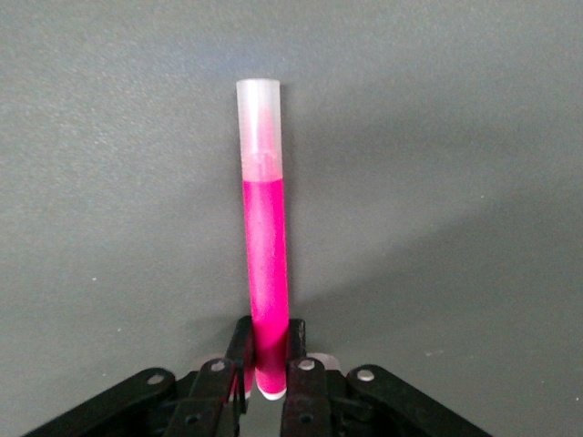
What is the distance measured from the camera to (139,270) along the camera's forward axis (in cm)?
15.5

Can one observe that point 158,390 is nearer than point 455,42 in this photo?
Yes

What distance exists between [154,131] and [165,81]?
2.0 centimetres

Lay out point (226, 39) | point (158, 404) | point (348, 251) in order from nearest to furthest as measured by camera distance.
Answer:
1. point (158, 404)
2. point (226, 39)
3. point (348, 251)

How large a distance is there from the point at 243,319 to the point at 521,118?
14.5 centimetres

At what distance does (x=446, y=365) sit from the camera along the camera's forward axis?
17.3 centimetres

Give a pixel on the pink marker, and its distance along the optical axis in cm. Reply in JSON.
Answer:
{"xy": [263, 264], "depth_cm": 13.6}

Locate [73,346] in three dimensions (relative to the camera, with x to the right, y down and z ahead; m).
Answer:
(-0.104, 0.058, 0.164)

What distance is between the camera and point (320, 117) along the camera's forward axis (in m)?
0.14

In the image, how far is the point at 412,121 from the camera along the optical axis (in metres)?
0.14

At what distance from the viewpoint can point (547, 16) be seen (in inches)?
5.22

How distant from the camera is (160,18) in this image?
12.9cm

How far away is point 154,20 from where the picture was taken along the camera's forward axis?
129 mm

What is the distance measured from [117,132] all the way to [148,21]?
0.04m

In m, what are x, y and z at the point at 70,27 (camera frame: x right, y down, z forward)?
(-0.082, -0.072, 0.129)

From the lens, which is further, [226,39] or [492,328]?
[492,328]

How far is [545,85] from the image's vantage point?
13.9 centimetres

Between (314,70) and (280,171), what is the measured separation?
0.04 m
